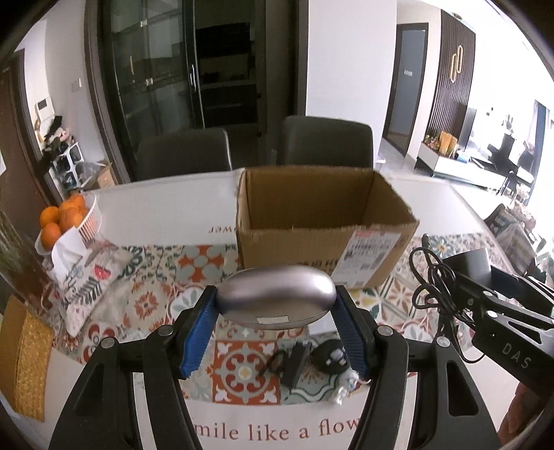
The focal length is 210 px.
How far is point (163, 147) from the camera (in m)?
0.626
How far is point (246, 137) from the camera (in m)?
2.694
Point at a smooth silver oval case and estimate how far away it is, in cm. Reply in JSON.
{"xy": [279, 297], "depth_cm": 9.5}
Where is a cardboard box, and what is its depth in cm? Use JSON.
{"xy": [339, 221], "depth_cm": 41.0}
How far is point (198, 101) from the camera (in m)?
1.203
